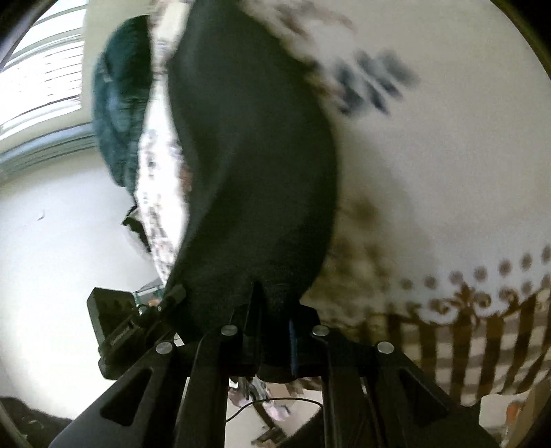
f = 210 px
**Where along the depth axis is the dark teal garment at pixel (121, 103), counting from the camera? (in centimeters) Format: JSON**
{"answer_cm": 53.5}

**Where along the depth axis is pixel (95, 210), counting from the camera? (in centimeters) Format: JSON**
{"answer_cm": 166.2}

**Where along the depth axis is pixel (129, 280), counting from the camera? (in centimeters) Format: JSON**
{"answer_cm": 170.1}

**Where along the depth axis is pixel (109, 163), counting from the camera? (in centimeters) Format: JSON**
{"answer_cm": 92.8}

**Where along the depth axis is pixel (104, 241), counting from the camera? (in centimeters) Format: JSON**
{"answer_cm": 165.3}

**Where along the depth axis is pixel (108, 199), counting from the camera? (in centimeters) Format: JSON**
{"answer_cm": 180.2}

